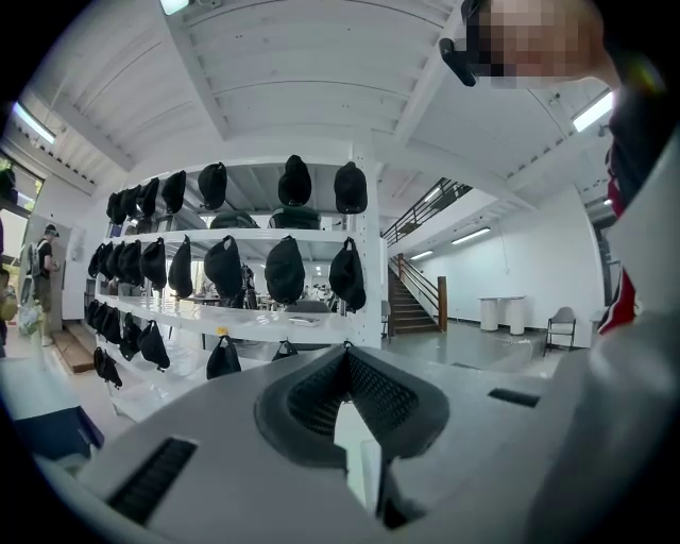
What distance is the spot at column 420, row 230 from the camera at in meters?
4.15 m
Length of the straight line joining the spot at column 420, row 230 and the spot at column 428, row 156 in meters?
2.94 m
what is distance of the spot at column 445, row 344 to the camera
In meters, please.
2.29 m
For this image, determine the depth of the spot at column 482, row 231. In meters, please.
2.95 m
Along the viewing direction, how far away is the spot at column 464, row 321 in meters?
3.69 m
Depth reading at the spot at column 469, row 292 in meters?
3.65 m
What is the range offset of the spot at column 428, row 156 behind the spot at column 291, row 299 in meters?
0.87 m
How far apart, point to point, are the spot at column 464, row 321 and the spot at column 469, row 292 in meters?
0.81 m
